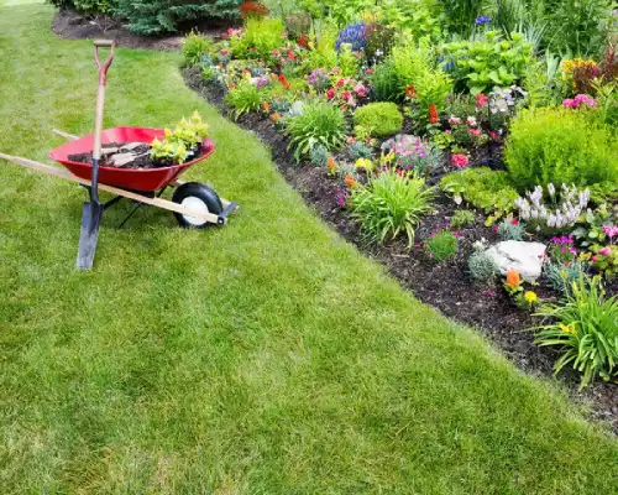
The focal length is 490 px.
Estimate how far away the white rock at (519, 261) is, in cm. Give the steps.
Edges: (485, 251), (545, 251)
True span ≈ 36.4 cm
Apparent span = 545 − 485 = 60 px
Distance from the camera = focal length × true span / apparent span = 490 × 36.4 / 60 = 297.3 cm
